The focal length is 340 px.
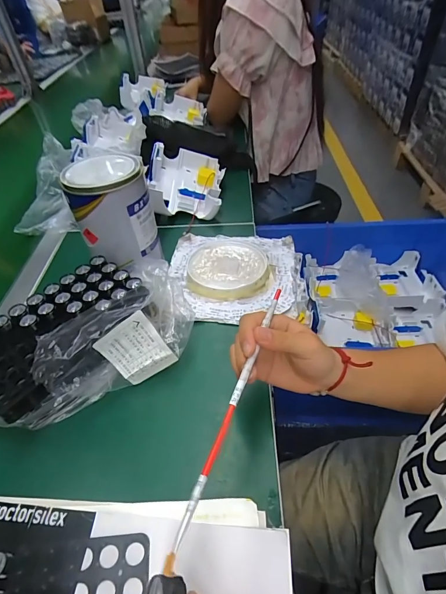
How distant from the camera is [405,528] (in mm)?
283

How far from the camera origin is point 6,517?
27.6 centimetres

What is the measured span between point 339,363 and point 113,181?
1.091 ft

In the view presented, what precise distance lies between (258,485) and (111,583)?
0.469 ft

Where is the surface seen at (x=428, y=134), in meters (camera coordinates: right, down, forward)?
(1.100, -0.853, 1.951)

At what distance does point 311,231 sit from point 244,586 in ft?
2.562

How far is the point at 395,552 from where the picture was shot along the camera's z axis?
28.4 centimetres

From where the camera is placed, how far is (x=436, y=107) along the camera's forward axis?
185.6cm

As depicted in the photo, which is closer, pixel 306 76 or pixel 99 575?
pixel 99 575

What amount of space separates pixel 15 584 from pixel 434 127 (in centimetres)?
235.5

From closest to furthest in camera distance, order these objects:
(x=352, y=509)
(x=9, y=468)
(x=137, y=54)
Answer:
1. (x=9, y=468)
2. (x=352, y=509)
3. (x=137, y=54)

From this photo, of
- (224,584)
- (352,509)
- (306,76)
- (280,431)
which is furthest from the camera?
(306,76)

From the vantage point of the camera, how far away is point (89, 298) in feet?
1.224

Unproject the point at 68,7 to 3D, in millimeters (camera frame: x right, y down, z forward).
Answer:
(-876, -1599, 2063)

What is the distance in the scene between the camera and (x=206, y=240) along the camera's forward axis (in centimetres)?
58.3

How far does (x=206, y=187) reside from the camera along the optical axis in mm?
705

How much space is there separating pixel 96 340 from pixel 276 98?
2.691ft

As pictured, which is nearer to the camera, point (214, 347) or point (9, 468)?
point (9, 468)

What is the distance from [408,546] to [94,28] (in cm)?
258.8

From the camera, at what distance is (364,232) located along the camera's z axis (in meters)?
0.881

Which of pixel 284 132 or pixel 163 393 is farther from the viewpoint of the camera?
pixel 284 132

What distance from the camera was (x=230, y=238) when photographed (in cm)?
57.2

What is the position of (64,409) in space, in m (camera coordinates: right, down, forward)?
(-0.174, 0.126, 0.350)
